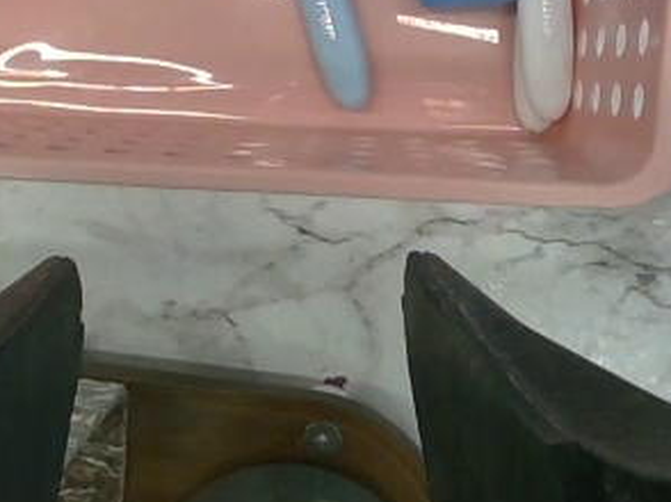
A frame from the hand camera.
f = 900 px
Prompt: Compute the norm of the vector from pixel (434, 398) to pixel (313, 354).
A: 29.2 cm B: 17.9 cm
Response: B

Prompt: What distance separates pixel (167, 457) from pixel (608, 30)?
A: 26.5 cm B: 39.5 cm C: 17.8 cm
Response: C

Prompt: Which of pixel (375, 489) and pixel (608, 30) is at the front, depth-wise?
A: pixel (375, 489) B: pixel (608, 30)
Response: B

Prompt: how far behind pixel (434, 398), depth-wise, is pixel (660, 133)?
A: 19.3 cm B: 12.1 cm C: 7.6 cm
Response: C

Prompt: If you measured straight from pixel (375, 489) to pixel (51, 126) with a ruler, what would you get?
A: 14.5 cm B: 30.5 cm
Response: A

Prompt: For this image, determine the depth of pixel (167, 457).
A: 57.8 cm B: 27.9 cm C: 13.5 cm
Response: B

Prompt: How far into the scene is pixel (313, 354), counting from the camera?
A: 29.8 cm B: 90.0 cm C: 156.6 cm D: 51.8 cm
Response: A

